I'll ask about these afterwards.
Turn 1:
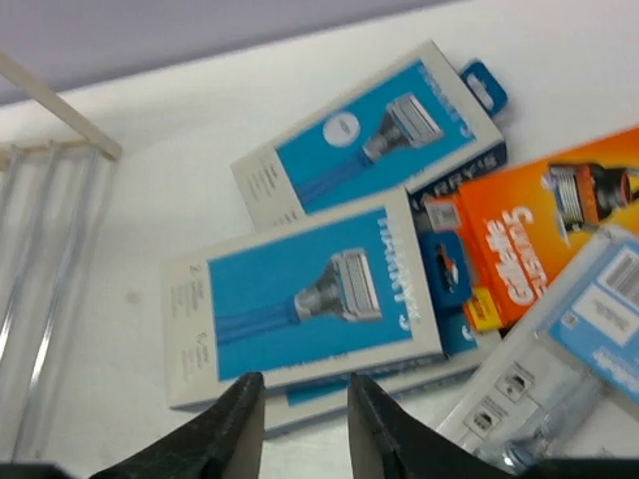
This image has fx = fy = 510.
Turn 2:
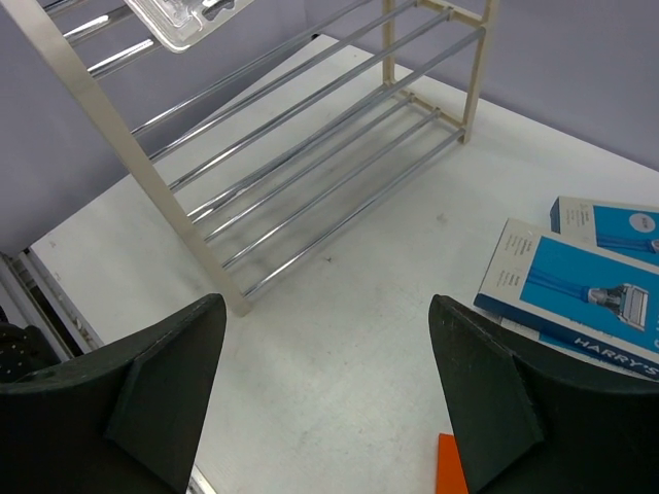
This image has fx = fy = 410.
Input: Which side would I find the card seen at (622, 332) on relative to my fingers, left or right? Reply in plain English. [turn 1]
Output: The card seen at (622, 332)? right.
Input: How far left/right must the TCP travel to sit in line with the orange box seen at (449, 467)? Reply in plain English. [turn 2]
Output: Just about 124 mm to the right.
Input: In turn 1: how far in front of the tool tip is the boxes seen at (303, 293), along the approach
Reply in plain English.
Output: It's 145 mm.
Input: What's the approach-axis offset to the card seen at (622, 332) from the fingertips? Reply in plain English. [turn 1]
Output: About 82 mm, forward only.
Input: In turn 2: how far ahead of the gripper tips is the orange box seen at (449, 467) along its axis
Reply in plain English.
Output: 8 mm along the approach axis.
